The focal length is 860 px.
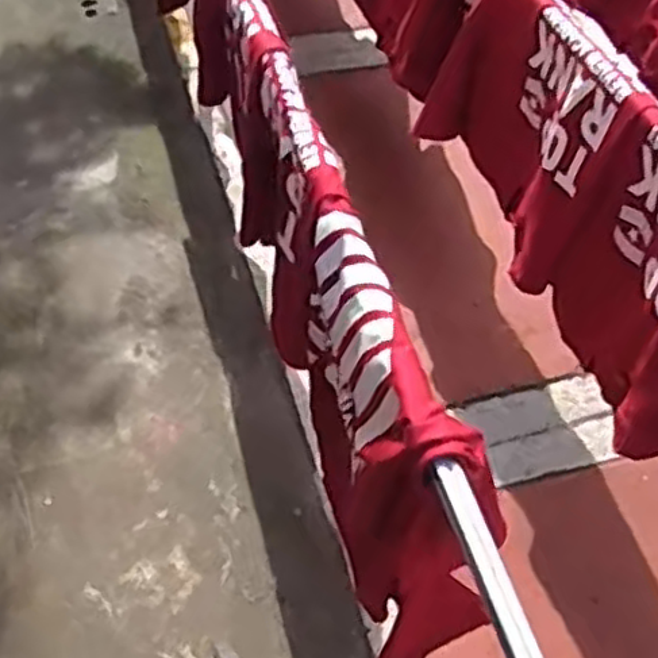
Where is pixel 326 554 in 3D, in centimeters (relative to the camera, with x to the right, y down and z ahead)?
(-0.4, 35.2, 134.1)

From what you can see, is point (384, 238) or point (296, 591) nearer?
point (296, 591)

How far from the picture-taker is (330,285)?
864 millimetres

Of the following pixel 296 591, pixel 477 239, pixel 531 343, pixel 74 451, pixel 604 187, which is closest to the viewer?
pixel 604 187

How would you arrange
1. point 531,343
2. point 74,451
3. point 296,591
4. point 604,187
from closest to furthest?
point 604,187 → point 296,591 → point 74,451 → point 531,343

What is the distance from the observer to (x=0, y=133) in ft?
6.466

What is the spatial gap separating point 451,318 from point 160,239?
2.016 ft

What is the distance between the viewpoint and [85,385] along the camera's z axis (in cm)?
154.2

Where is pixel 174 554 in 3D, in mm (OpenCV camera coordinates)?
(-239, 351, 1342)

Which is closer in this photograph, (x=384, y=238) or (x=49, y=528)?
(x=49, y=528)

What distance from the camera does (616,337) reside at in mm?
1121

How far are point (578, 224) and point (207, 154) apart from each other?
98.2 cm

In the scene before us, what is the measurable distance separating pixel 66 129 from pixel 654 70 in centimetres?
126.3

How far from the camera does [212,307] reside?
1.641 m

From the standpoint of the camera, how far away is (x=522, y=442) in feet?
4.909

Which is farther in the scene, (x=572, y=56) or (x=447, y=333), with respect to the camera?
(x=447, y=333)

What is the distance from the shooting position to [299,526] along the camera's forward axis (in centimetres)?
137.2

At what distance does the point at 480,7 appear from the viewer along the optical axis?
1353mm

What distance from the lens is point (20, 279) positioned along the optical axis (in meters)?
1.703

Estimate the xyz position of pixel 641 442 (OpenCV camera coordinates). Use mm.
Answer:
(403, 147, 1100)

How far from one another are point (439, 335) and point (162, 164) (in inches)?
27.81

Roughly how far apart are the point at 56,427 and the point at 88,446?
3.03 inches

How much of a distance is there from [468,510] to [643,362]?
50.4cm
